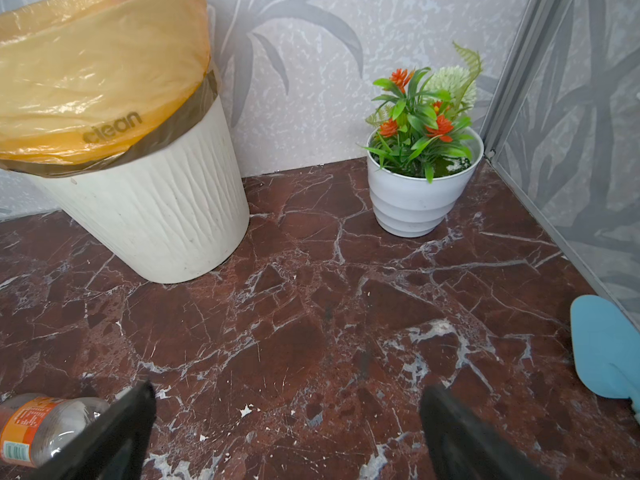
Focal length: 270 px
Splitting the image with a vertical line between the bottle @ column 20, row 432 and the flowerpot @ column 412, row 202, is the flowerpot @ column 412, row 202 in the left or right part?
Right
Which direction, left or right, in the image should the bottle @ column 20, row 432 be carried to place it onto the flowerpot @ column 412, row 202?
Right
